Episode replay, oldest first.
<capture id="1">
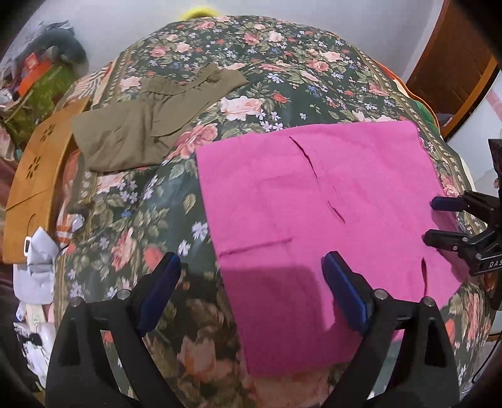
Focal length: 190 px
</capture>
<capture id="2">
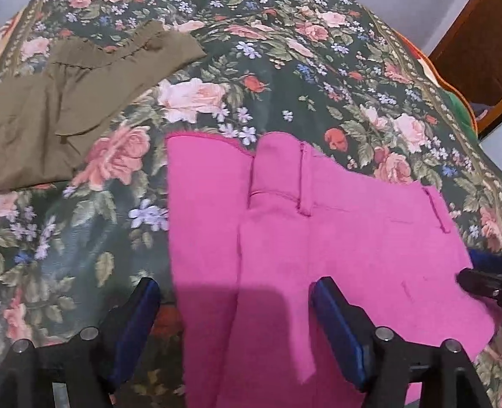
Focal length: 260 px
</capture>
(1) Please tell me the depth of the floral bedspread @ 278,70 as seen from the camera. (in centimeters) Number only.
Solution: 22.5
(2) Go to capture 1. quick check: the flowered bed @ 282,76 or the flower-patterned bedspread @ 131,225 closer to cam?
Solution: flower-patterned bedspread
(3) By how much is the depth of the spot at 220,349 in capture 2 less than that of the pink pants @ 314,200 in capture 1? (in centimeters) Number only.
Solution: 5.2
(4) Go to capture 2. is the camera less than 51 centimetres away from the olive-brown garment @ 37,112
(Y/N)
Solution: Y
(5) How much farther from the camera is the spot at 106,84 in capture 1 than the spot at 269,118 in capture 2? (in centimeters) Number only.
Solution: 12.9
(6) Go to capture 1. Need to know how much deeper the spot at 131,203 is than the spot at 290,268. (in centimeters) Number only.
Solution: 13.7
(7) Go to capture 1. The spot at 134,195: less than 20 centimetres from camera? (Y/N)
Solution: N
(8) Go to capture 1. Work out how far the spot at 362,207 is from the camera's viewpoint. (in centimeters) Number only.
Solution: 15.0
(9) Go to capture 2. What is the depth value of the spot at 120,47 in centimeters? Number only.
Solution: 29.4
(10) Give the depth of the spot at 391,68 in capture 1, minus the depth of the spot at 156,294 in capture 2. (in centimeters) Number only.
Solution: 107.1
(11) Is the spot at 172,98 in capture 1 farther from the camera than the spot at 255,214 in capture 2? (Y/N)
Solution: Y
